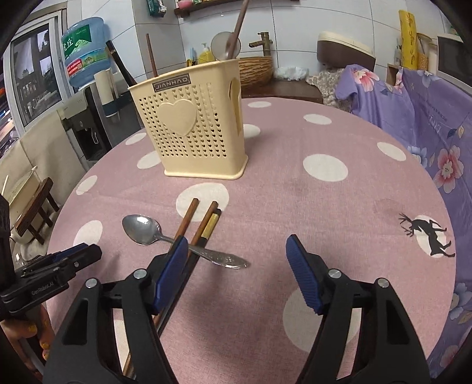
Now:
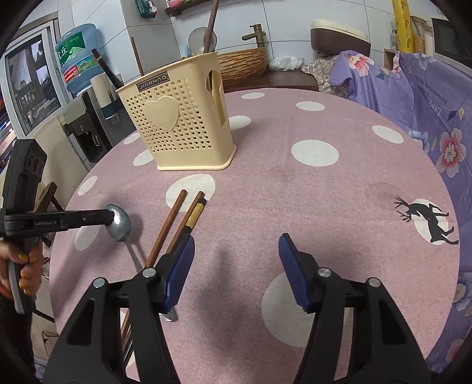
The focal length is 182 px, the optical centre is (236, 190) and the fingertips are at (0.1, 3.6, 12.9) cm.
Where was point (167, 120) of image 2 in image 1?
[182, 125]
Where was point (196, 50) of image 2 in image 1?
[219, 55]
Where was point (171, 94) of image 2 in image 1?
[190, 98]
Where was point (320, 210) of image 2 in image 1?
[333, 224]
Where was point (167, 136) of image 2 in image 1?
[179, 141]
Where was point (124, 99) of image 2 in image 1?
[137, 98]
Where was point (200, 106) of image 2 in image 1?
[220, 113]
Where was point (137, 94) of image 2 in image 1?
[151, 94]
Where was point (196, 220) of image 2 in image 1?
[211, 231]
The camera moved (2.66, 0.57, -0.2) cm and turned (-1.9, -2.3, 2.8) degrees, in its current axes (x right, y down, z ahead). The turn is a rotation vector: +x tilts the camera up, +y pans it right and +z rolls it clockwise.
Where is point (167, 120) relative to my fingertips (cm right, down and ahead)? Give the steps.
In image 1: (182, 125)
Lens distortion: too large to triangulate
Depth ≈ 20.8 cm
Right of the camera ≈ -8.9 cm
Down from the camera ≈ -9.0 cm
From the fingertips = (right, down, depth) − fingertips = (-8.9, -9.0, 20.8) − (0.1, 3.6, 12.9) = (-9.0, -12.6, 7.9) cm
Would the fingertips close on that exact spot? no
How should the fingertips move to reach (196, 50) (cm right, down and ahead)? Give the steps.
In image 1: (219, 55)
Lens distortion: too large to triangulate
Depth ≈ 16.8 cm
Right of the camera ≈ -4.9 cm
Down from the camera ≈ -17.0 cm
From the fingertips = (right, down, depth) − fingertips = (-4.9, -17.0, 16.8) − (0.1, 3.6, 12.9) = (-5.0, -20.6, 3.9) cm
Would the fingertips close on that exact spot? no
